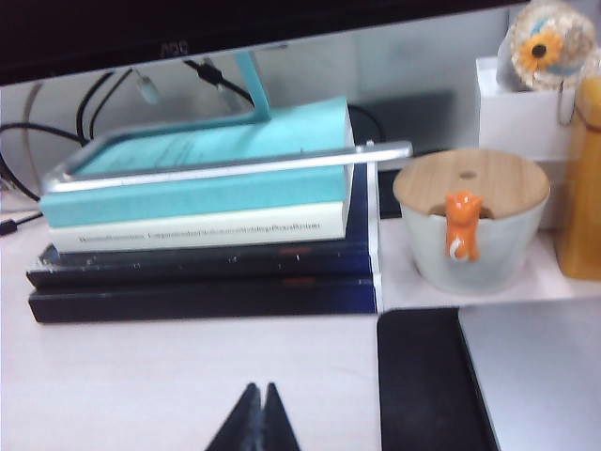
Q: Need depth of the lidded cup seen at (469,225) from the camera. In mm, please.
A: Maybe 264 mm.
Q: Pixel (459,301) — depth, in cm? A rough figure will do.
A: The depth is 32 cm.
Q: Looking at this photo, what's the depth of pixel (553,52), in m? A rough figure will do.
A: I'd say 0.31 m.
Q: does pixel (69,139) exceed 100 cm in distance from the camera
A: No
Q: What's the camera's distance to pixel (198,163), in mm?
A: About 370 mm from the camera.
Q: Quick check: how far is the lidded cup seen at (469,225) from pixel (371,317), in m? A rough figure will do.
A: Just about 0.10 m.
